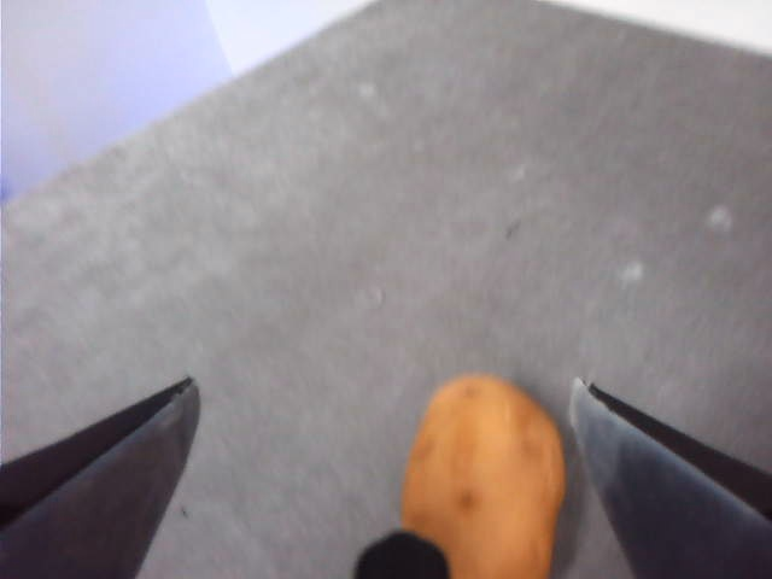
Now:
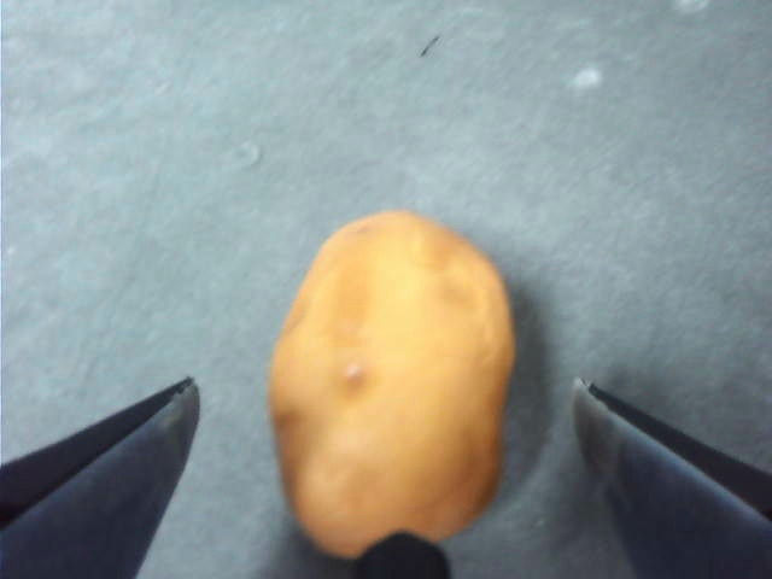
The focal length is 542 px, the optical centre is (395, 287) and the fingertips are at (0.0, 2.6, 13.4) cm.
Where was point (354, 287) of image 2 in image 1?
[466, 438]
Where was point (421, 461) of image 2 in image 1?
[505, 557]
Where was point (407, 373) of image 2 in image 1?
[499, 500]
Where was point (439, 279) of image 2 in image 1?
[521, 440]
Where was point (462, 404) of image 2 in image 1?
[532, 523]
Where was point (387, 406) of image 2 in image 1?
[486, 519]
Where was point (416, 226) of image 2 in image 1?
[505, 396]
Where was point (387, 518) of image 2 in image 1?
out of view
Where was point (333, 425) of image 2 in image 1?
[452, 526]
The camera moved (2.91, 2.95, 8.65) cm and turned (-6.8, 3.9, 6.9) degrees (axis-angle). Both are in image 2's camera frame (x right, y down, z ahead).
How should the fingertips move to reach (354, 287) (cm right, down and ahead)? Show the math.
Same point in image 1: (466, 438)
Lens distortion: small
Without the rotation = (466, 438) rotated by (6.8, -3.9, -6.9) degrees = (441, 363)
Disparity in x = 441 - 354 = 87 px
Pixels from centre = 441 - 395 = 46 px
Depth = (focal length * move right - pixels from centre * move ahead) / disparity = (542 * 2.91 - 46 * 8.65) / 87 = (1577.22 - 397.9) / 87 = 1179.32 / 87 = 13.6 cm
Right of the camera = (x - centre x) * depth / focal length = (354 - 395) * 13.6 / 542 = -1.0 cm
Down from the camera = (y - centre y) * depth / focal length = (287 - 287) * 13.6 / 542 = 0.0 cm
From the fingertips = (right, down, depth) - fingertips = (-1.0, 0.0, 13.6) - (0.0, 2.6, 13.4) = (-1.0, -2.6, 0.2) cm
If I closed now, would that point be between the fingertips? no
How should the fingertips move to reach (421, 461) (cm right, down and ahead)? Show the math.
Same point in image 1: (505, 557)
Lens distortion: small
Without the rotation = (505, 557) rotated by (6.8, -3.9, -6.9) degrees = (489, 466)
Disparity in x = 489 - 421 = 68 px
Pixels from centre = 489 - 395 = 94 px
Depth = (focal length * move right - pixels from centre * move ahead) / disparity = (542 * 2.91 - 94 * 8.65) / 68 = (1577.22 - 813.1) / 68 = 764.12 / 68 = 11.2 cm
Right of the camera = (x - centre x) * depth / focal length = (421 - 395) * 11.2 / 542 = 0.5 cm
Down from the camera = (y - centre y) * depth / focal length = (461 - 287) * 11.2 / 542 = 3.6 cm
From the fingertips = (right, down, depth) - fingertips = (0.5, 3.6, 11.2) - (0.0, 2.6, 13.4) = (0.5, 1.0, -2.2) cm
If I closed now, would that point be between the fingertips? yes
